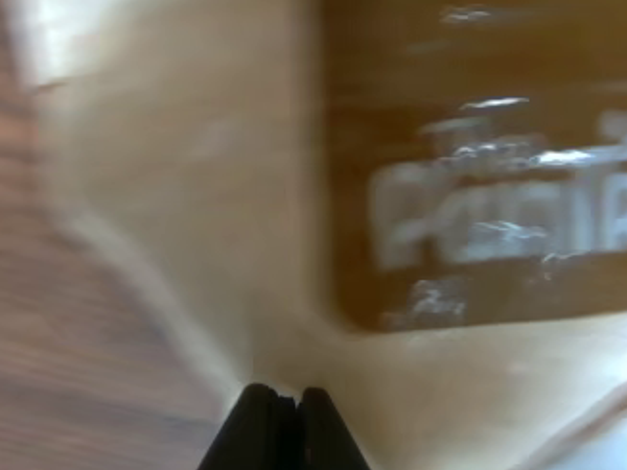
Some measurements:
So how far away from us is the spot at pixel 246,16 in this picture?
It's roughly 10.3 centimetres from the lens.
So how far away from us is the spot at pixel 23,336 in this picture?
It's roughly 14.3 centimetres from the lens.
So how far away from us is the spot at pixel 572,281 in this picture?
It's roughly 11.6 centimetres from the lens.
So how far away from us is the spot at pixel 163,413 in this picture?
It's roughly 14.7 centimetres from the lens.
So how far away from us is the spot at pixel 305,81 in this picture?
It's roughly 10.6 centimetres from the lens.
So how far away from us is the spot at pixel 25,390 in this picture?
It's roughly 15.0 centimetres from the lens.
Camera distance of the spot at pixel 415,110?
10.6 centimetres, roughly.
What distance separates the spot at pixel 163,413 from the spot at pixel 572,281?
Just about 9.4 centimetres.
